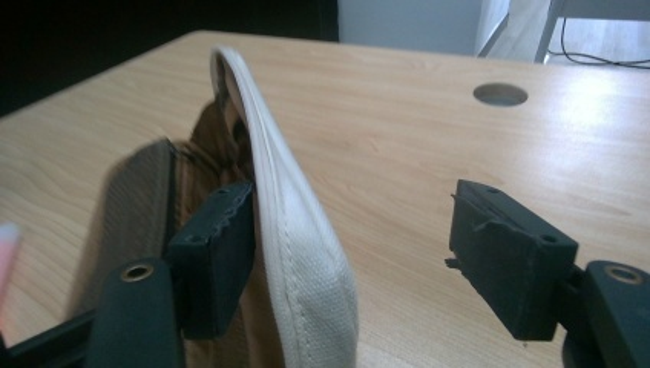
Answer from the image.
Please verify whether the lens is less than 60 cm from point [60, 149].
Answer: yes
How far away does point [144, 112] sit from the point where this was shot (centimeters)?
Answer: Somewhere near 40.0 cm.
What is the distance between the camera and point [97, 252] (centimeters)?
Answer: About 18.2 cm.
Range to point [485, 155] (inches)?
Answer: It's roughly 10.4 in from the lens.
